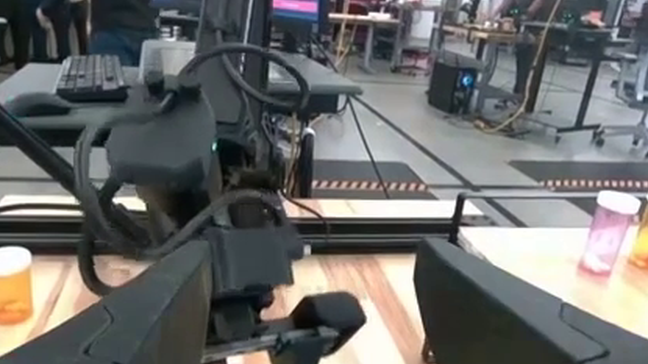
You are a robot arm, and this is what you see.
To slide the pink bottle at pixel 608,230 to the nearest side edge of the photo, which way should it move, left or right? right
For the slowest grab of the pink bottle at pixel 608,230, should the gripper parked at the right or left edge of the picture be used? left
